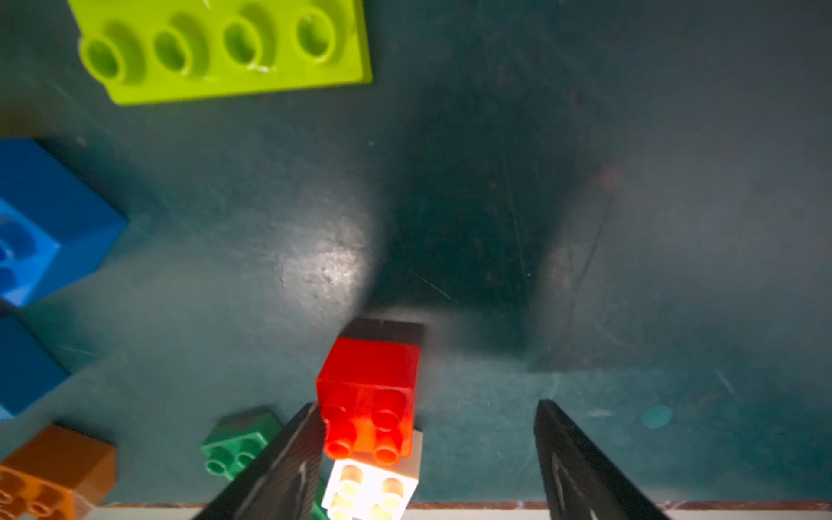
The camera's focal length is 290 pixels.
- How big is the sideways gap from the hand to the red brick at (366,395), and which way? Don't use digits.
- Seventeen millimetres to the left
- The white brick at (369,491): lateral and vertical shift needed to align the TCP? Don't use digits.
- Nineteen millimetres to the left, then thirty-five millimetres down
